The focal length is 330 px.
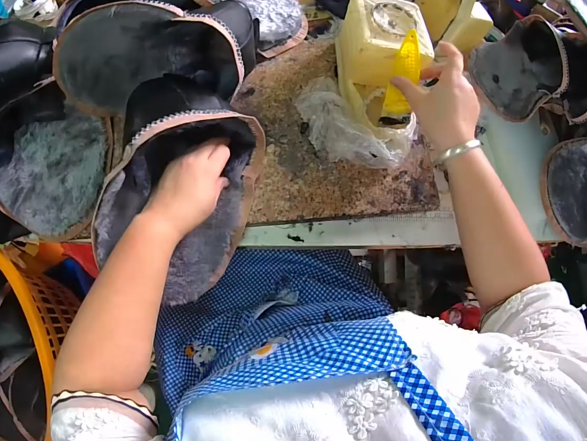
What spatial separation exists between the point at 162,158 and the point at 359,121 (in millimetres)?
258

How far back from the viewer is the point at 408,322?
10.31 inches

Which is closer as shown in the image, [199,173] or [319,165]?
[199,173]

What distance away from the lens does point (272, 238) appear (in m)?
0.436

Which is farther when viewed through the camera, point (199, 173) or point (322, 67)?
point (322, 67)

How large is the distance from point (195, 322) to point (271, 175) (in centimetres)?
29.7

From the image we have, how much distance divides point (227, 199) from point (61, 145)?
27.3 cm

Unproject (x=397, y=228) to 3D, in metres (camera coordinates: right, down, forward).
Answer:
(0.151, 0.011, 0.453)

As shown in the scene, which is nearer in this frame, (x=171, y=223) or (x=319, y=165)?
(x=171, y=223)

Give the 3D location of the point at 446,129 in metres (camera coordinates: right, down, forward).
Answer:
(0.167, -0.098, 0.315)

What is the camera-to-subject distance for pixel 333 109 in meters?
0.400

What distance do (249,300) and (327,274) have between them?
14.4 centimetres

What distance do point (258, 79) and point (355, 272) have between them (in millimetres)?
357

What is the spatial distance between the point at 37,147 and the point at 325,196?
43.5 cm

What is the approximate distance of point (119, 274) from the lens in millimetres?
266

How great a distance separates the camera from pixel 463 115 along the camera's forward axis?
0.307 metres

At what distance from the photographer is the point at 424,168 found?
1.456 feet

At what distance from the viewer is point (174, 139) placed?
376 mm

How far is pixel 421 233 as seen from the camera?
1.496ft

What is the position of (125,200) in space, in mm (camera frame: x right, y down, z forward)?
(-179, -21, 313)

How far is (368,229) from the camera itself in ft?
1.478

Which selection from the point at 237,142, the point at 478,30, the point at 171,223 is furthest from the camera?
the point at 478,30

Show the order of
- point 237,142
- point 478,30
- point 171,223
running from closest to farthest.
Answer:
point 171,223, point 237,142, point 478,30
